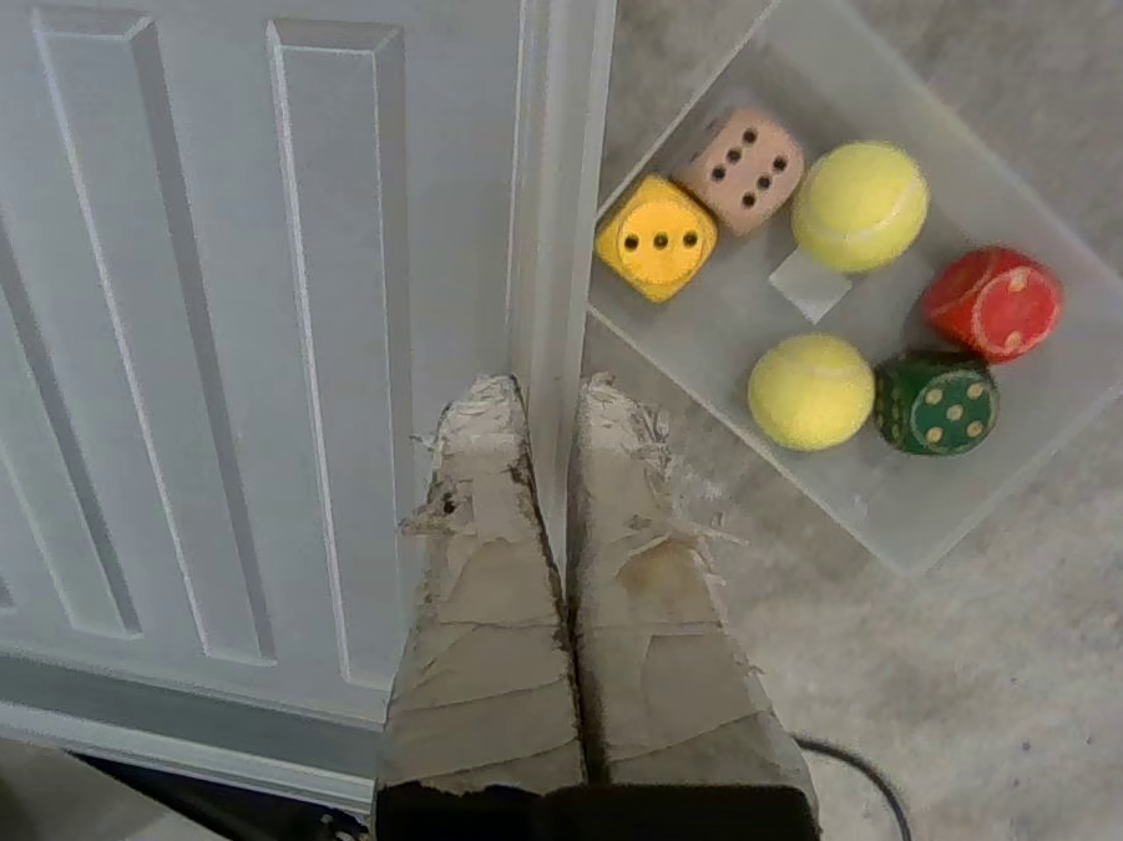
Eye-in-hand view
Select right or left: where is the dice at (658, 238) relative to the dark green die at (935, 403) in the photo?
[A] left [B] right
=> A
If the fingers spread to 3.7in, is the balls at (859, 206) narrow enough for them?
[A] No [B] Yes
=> B
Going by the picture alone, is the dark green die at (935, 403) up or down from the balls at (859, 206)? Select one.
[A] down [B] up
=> A
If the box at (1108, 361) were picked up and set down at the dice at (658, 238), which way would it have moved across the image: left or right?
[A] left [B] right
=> A
